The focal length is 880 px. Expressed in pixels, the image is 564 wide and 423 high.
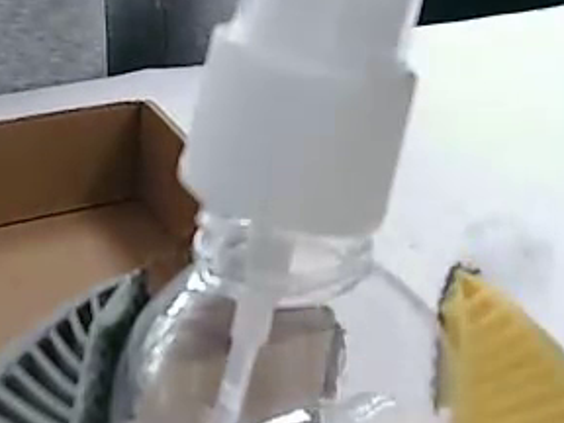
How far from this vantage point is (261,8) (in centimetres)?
9.2

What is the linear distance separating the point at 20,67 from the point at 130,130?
13.7 cm

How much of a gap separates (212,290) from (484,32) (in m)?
0.623

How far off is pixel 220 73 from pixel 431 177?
0.414 metres

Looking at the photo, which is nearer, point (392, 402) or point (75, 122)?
point (392, 402)

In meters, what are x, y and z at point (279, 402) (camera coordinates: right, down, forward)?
(0.000, 0.022, 0.105)

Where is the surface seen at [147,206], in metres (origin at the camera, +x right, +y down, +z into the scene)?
(-0.070, -0.002, 0.461)

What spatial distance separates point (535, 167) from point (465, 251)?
10.7 cm

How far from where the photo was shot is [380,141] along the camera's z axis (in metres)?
0.098

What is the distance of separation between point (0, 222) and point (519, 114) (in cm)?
33.2

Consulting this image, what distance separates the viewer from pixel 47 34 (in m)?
0.540

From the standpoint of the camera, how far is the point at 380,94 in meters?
0.095

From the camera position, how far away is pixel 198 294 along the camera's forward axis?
0.355ft

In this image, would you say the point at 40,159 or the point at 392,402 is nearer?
the point at 392,402

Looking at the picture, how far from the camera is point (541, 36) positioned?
0.694 metres

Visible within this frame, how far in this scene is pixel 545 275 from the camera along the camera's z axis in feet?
1.418

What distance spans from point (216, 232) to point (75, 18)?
474 mm

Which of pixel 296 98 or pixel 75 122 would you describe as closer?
pixel 296 98

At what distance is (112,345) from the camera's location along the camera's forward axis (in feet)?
0.361

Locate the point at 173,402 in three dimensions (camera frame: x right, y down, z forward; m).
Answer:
(-0.013, 0.022, 0.107)

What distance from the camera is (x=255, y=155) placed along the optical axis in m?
0.096
